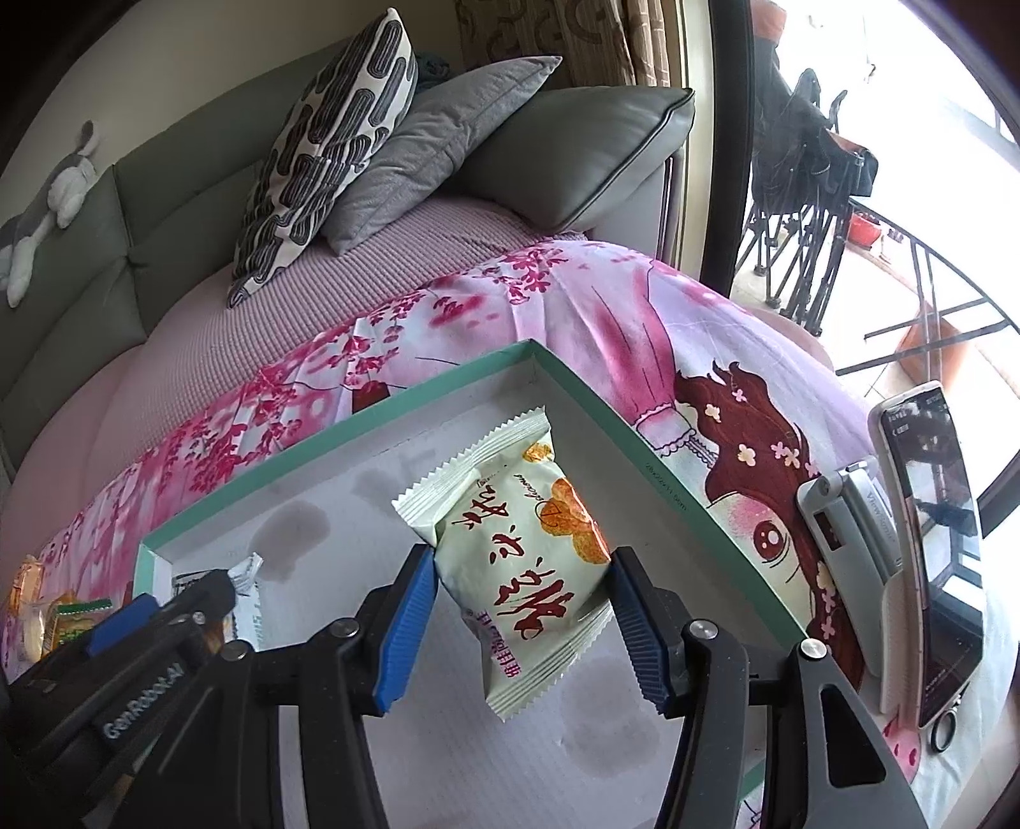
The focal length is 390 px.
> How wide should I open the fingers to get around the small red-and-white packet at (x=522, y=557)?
About 1.8 inches
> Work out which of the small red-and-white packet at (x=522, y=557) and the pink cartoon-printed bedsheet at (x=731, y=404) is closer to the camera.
The small red-and-white packet
